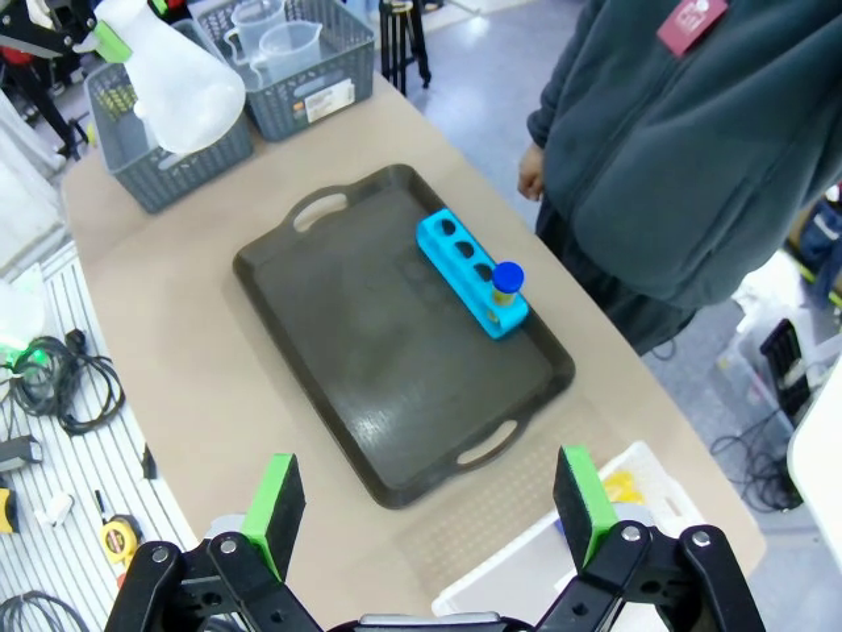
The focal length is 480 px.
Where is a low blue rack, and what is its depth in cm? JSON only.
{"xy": [457, 256], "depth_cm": 56.9}
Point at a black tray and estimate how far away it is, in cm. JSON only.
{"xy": [392, 361], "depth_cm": 57.9}
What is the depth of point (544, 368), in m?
0.581
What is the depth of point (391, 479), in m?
0.531
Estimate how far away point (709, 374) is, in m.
1.503
